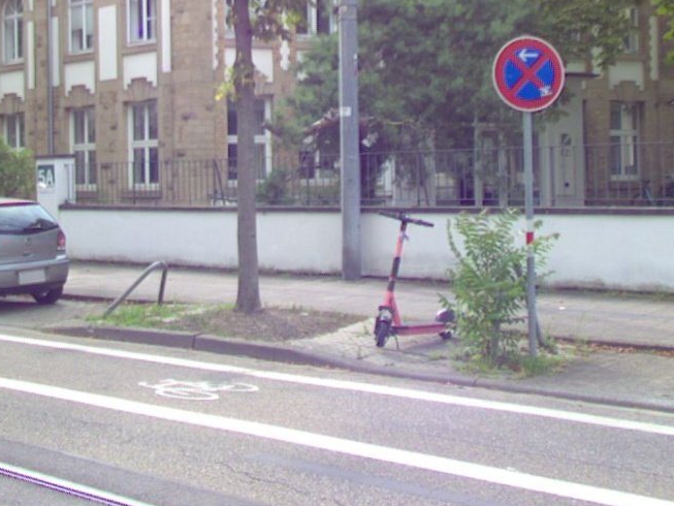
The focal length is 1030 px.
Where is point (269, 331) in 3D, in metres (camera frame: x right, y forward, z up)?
(-0.67, 10.07, -0.74)

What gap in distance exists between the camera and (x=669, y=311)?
11.3 meters

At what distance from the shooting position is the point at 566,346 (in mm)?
9622

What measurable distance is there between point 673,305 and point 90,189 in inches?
743

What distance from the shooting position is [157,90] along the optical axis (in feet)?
83.6

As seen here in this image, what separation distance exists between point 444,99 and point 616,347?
10.5m

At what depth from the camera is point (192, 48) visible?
80.9ft

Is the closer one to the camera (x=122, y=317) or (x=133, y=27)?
(x=122, y=317)

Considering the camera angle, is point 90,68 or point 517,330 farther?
point 90,68

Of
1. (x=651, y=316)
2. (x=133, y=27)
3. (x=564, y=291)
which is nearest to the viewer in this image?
(x=651, y=316)

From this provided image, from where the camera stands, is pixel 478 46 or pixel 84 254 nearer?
pixel 84 254

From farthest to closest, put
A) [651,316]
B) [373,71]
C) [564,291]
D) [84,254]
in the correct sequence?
[373,71] → [84,254] → [564,291] → [651,316]

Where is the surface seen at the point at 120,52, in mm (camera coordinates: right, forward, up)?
(-5667, 26154, 5078)

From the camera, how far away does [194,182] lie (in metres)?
24.9

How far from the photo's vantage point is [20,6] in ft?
94.3

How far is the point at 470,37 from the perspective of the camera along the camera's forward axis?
780 inches

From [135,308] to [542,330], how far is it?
526 cm

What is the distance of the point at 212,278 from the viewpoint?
51.1 feet

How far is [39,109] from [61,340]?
61.9 feet

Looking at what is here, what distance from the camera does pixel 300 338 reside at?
999cm

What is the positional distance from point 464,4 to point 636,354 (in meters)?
11.9

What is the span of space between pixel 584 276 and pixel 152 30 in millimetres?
16467

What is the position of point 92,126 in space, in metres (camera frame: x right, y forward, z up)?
(-7.25, 29.67, 3.60)
